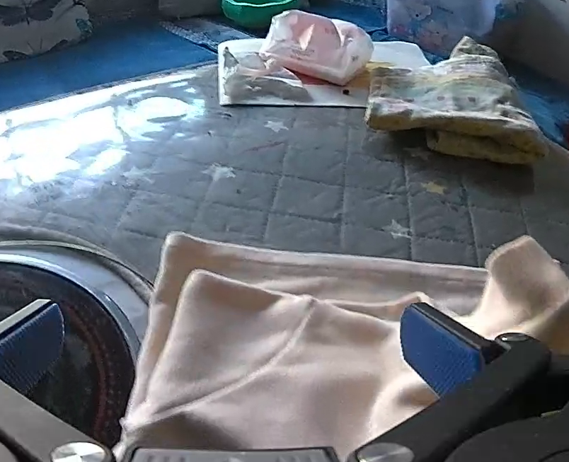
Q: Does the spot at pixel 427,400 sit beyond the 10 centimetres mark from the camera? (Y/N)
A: Y
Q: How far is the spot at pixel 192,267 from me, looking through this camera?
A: Approx. 33.5 centimetres
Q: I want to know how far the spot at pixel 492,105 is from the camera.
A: Approx. 51.6 centimetres
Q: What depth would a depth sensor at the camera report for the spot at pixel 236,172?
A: Approx. 44.8 centimetres
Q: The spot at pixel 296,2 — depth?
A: Approx. 164.7 centimetres
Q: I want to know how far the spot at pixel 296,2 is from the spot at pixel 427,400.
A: Approx. 166.1 centimetres
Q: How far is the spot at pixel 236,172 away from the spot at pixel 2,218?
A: Approx. 20.0 centimetres
